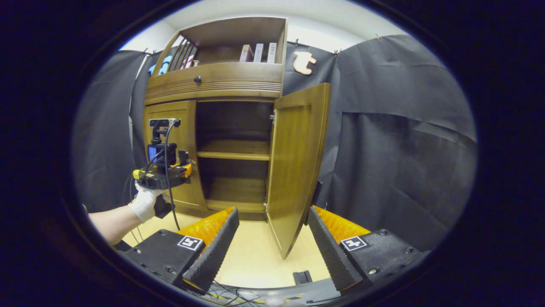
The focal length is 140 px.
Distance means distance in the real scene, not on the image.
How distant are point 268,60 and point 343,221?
0.809 meters

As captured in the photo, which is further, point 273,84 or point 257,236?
point 257,236

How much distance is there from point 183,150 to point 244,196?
1.298ft

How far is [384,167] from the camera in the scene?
60.1 cm

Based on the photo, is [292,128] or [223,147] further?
[223,147]

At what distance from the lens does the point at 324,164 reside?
3.787 feet

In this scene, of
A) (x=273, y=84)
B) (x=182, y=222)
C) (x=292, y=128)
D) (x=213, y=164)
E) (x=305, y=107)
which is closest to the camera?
(x=305, y=107)

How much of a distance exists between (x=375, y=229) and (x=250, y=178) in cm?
95.7

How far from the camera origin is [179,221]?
1.634 feet

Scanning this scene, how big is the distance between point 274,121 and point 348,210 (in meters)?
0.978

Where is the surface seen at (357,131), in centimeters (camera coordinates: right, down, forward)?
(59.9, -20.3, 83.4)

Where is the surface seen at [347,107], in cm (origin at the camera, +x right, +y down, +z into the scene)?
(58.4, -44.4, 89.7)

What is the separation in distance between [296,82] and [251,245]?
3.958 feet

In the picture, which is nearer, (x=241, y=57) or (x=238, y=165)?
(x=241, y=57)

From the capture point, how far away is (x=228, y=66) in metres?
0.352

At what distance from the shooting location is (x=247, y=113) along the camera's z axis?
0.744m

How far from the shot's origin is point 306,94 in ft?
0.670

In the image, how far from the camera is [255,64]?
14.27 inches

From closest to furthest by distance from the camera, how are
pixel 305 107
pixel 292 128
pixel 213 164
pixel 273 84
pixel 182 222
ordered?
pixel 305 107
pixel 292 128
pixel 273 84
pixel 182 222
pixel 213 164

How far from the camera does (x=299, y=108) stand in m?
0.241

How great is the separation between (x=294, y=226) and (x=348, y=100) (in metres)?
1.056

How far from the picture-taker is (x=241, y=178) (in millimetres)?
852

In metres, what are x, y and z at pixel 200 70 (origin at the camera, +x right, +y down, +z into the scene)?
(-0.263, -0.353, 0.340)
